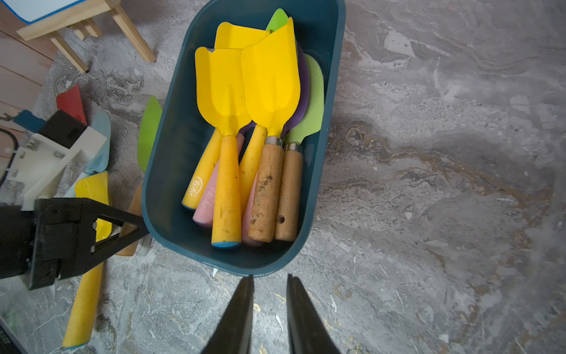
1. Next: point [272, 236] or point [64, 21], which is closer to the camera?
point [272, 236]
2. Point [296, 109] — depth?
7.7 inches
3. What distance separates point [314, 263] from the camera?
7.5 inches
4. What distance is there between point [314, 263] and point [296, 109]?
5.5 inches
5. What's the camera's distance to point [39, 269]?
6.1 inches
